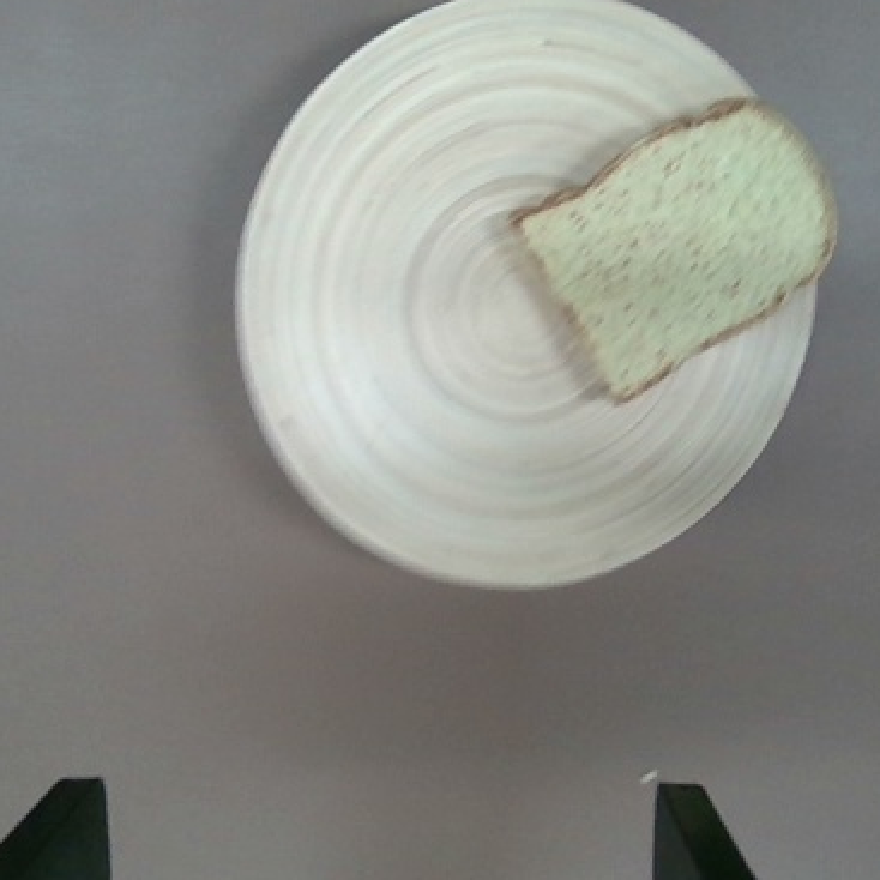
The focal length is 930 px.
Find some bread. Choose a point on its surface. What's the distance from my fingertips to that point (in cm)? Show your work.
Where the fingertips would meet: at (380, 838), depth: about 16.4 cm
Bread: at (706, 224), depth: about 46.9 cm
Forward = object depth - fingertip depth = 46.9 - 16.4 = 30.5 cm
Right of the fingertips: about 14.5 cm
Down from the fingertips: about -19.5 cm
Straight-line distance = sqrt(forward^2 + right^2 + down^2) = sqrt(30.5^2 + 14.5^2 + (-19.5)^2) = 39.0 cm
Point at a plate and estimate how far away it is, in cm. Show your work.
Pixel: (435, 411)
Opposite edges: (426, 13), (605, 572)
Apparent span = sqrt((605 - 426)^2 + (572 - 13)^2) = 587 px
Actual span: about 30.6 cm
Depth = focal length * actual span / apparent span = 930 * 30.6 / 587 = 48.5 cm
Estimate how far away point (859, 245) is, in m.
0.534
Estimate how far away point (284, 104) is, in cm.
47.5
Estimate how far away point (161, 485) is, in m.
0.521
